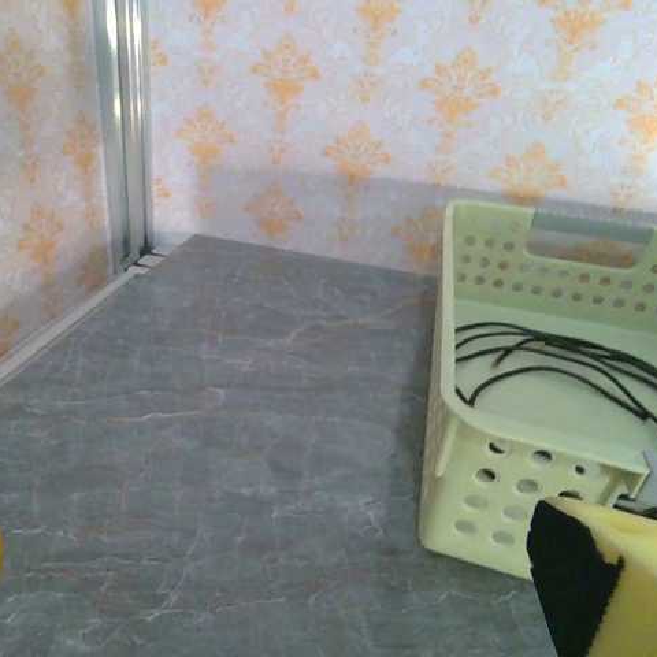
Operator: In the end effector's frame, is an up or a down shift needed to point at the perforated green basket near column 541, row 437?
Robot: down
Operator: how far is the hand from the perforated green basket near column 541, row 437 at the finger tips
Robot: 13 cm
